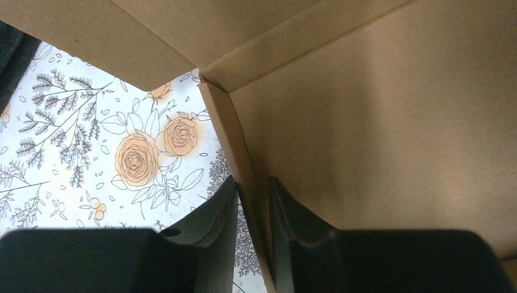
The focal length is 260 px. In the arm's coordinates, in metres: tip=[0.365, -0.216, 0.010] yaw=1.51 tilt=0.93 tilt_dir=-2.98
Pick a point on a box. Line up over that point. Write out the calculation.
Box: pixel (360, 90)
Where the gripper would land: (255, 182)
Error right in the image ≈ 0.056 m
Error up in the image ≈ 0.049 m
Image right, in the arm's axes = (cos(yaw), sin(yaw)) = (cos(1.51), sin(1.51)) = (0.061, 0.998)
Image up, in the arm's axes = (-sin(yaw), cos(yaw)) = (-0.998, 0.061)
Move = error right × image right + error up × image up = 0.056 × (0.061, 0.998) + 0.049 × (-0.998, 0.061) = (-0.045, 0.059) m
New position = tip + move = (0.365, -0.216) + (-0.045, 0.059) = (0.320, -0.157) m
Length of the move = √((-0.045)² + 0.059²) = 0.074 m
Lined up before the move (within 0.02 m)? 0.074 ≥ 0.02, so no
